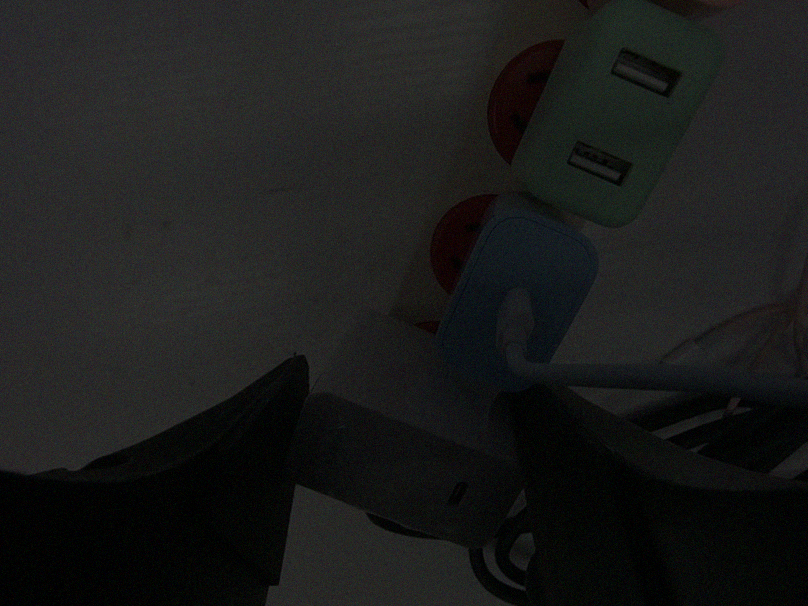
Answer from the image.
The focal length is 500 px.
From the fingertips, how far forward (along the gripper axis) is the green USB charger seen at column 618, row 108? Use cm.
2.0 centimetres
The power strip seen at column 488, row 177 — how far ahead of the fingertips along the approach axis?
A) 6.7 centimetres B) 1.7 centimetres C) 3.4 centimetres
A
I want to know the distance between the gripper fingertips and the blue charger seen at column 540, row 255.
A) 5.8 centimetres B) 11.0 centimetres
A
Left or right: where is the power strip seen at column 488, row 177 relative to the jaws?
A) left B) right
B
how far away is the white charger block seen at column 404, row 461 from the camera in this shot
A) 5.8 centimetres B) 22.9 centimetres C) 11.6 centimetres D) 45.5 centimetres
C
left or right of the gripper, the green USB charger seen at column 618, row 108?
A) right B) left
A
